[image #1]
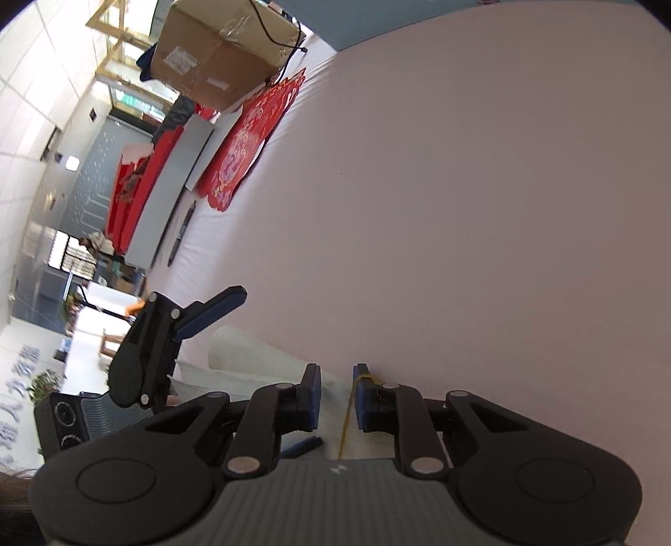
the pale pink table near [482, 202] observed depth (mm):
160
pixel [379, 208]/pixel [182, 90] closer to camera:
pixel [379, 208]
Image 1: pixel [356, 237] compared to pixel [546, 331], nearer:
pixel [546, 331]
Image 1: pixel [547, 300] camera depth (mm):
123
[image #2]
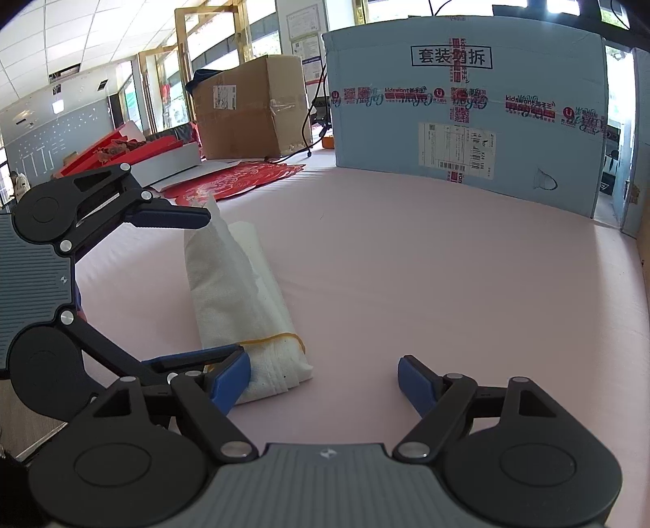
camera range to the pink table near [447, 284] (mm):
229
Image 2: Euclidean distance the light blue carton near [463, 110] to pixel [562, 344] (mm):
370
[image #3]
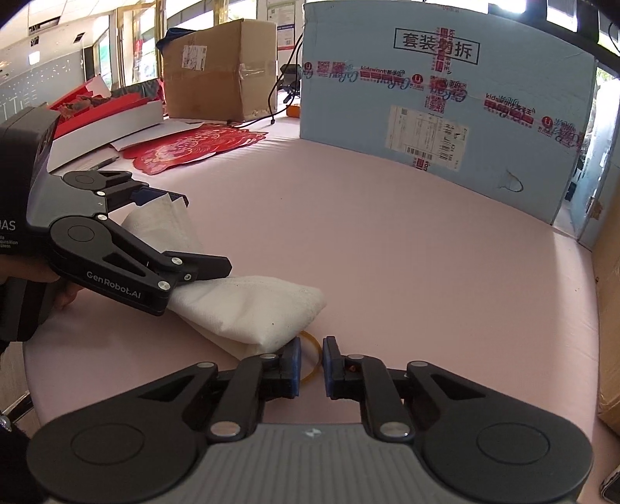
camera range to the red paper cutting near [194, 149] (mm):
463
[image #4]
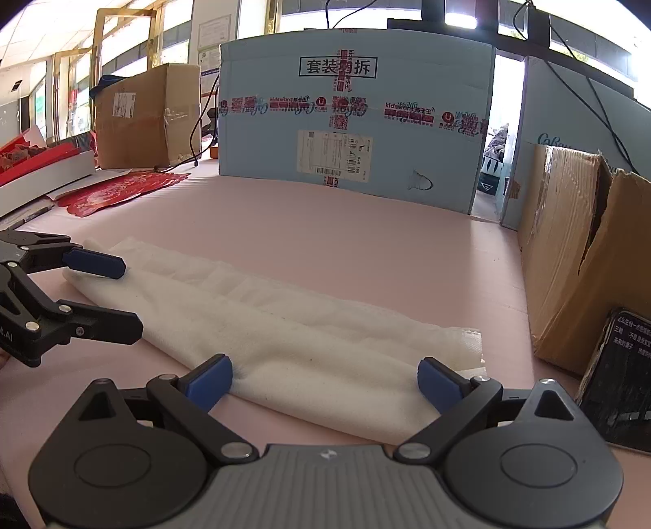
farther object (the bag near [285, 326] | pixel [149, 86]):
pixel [149, 86]
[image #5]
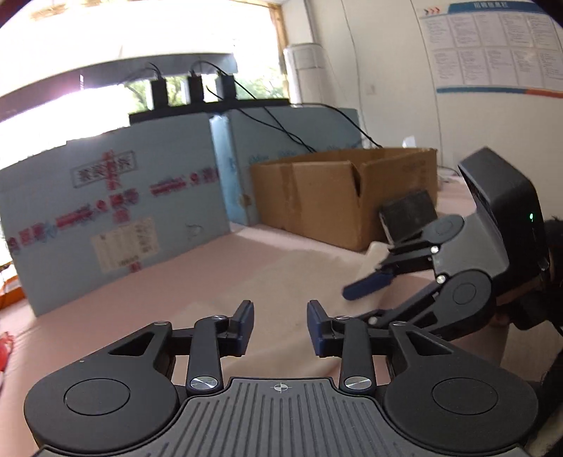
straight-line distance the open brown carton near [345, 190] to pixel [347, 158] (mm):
370
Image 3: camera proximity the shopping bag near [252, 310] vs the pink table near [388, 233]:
shopping bag
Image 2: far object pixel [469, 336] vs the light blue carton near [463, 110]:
light blue carton near [463, 110]
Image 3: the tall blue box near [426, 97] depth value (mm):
347
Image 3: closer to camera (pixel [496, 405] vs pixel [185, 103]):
pixel [496, 405]
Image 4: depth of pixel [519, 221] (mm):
390
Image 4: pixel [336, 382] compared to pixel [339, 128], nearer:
pixel [336, 382]
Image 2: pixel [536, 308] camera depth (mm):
191
